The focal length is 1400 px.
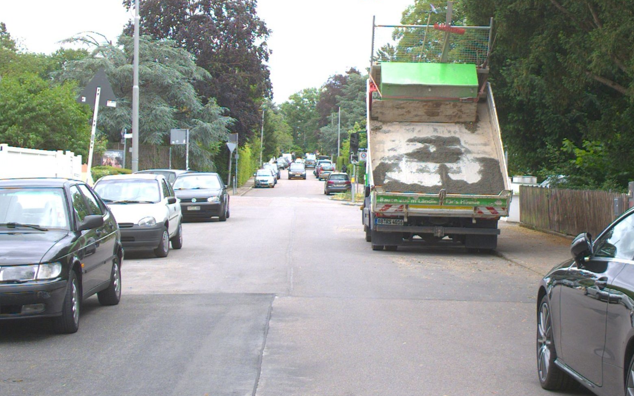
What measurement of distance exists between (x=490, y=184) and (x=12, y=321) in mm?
14572

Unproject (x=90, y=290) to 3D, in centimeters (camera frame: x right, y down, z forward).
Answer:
(-214, 87, 1320)

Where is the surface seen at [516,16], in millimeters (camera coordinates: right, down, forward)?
(3915, -3535, 27372)

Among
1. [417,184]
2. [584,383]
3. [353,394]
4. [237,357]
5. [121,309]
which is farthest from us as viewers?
[417,184]

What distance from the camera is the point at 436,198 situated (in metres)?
24.5

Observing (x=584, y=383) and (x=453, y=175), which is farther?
(x=453, y=175)

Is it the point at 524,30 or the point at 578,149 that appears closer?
the point at 524,30

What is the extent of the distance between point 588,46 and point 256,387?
16382 millimetres

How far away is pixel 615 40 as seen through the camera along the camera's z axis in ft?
74.6

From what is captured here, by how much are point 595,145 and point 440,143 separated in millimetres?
7960

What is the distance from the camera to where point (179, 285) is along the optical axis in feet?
59.8

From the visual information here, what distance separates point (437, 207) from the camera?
24553 millimetres

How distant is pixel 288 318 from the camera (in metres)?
14.3

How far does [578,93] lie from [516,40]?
1664 mm

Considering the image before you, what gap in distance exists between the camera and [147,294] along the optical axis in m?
17.0

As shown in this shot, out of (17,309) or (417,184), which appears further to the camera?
(417,184)

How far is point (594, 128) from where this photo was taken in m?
34.6

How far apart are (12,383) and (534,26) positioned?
2039cm

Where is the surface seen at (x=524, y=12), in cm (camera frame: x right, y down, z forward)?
(423, -377, 2843)

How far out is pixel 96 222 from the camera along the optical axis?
13.6 metres

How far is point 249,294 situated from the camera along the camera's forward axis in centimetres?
1677

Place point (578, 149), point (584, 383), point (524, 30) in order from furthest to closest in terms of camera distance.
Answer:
point (578, 149), point (524, 30), point (584, 383)

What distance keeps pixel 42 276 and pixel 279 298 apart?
4.62 m
